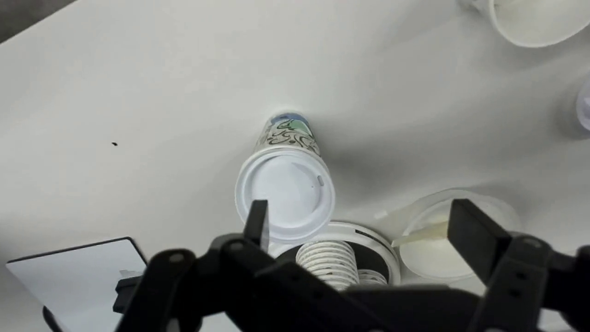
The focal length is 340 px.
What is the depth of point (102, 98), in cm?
40.1
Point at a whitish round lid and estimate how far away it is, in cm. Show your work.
Location: (283, 176)
Opposite edges: (235, 196), (334, 196)
Apparent size = 334 - 235 = 99 px
Real size: about 9.2 cm
Distance from the camera = focal length * real size / apparent size = 340 * 9.2 / 99 = 31.6 cm
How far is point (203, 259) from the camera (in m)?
0.12
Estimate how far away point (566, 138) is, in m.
0.43
